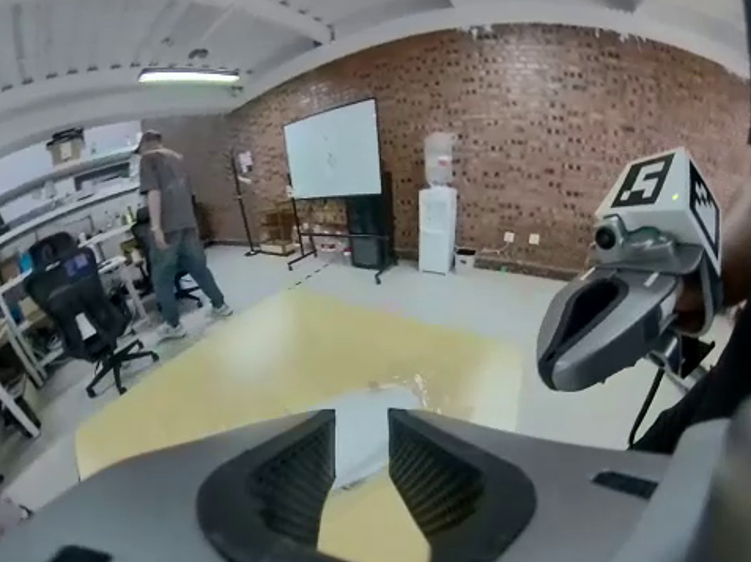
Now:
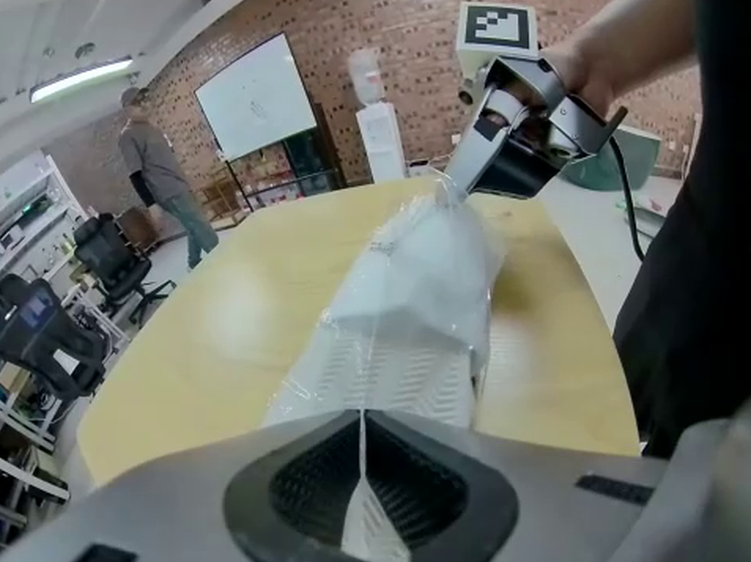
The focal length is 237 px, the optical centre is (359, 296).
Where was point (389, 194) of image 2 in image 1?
[392, 337]
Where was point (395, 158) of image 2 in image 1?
[445, 242]
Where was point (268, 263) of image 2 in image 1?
[265, 371]
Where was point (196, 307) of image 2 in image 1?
[199, 382]
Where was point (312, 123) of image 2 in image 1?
[377, 190]
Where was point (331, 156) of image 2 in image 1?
[387, 223]
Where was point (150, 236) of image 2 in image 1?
[206, 233]
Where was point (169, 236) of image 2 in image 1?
[221, 240]
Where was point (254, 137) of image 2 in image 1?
[321, 186]
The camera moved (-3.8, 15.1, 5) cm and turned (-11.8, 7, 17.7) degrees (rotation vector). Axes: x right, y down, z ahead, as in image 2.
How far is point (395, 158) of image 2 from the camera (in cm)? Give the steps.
In image 1: (445, 242)
Lens distortion: too large to triangulate
Depth ≈ 202.4 cm
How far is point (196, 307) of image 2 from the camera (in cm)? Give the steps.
In image 1: (199, 382)
Lens distortion: too large to triangulate
Depth ≈ 31.5 cm
